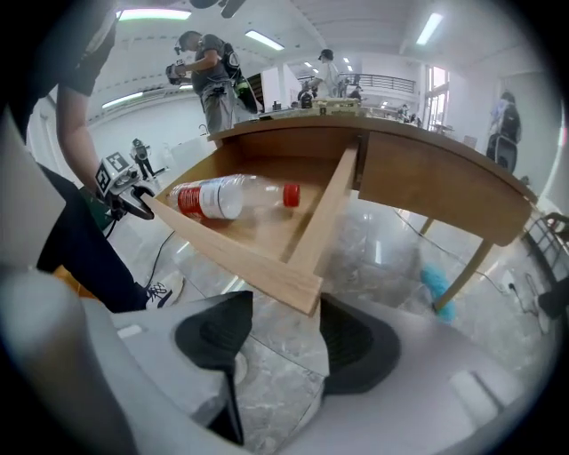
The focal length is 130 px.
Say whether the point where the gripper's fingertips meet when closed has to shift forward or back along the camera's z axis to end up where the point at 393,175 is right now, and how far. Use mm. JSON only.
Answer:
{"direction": "forward", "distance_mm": 59}

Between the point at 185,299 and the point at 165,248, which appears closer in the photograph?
the point at 185,299

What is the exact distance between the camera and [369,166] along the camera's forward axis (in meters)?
0.179

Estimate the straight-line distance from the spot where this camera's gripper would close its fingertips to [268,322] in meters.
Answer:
0.343

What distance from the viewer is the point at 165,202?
0.819 feet

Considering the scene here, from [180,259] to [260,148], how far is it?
0.643 m

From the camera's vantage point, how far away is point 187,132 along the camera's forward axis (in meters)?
3.566

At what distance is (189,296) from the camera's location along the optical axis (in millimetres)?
432

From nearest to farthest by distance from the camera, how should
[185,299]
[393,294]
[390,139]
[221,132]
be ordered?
[390,139] → [221,132] → [393,294] → [185,299]

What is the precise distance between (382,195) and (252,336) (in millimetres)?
472

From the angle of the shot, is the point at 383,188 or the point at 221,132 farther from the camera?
the point at 221,132

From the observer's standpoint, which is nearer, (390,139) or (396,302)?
(390,139)

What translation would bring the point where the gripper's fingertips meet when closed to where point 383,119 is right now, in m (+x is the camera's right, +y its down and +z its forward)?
(0.129, -0.186, 0.010)

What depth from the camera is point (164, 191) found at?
0.246 m

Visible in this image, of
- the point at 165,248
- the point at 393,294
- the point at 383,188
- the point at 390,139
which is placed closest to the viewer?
the point at 390,139

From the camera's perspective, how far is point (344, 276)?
44.9cm

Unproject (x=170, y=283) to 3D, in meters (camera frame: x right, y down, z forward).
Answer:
(-0.466, 0.234, 0.423)

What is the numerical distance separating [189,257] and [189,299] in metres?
0.226

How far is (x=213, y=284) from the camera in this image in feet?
1.527

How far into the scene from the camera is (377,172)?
17.8 cm

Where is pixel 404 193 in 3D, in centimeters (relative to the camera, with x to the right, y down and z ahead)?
(19.2, -5.4, 17.1)

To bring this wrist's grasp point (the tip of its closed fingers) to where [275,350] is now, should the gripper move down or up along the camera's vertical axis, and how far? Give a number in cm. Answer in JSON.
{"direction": "down", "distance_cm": 28.9}

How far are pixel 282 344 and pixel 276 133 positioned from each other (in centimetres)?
55.7

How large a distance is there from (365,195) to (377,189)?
23 mm

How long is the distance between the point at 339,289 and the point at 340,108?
1.793ft

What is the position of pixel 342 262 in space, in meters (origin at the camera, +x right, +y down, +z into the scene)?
(0.225, 0.141, 0.491)

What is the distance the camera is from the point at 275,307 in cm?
38.6
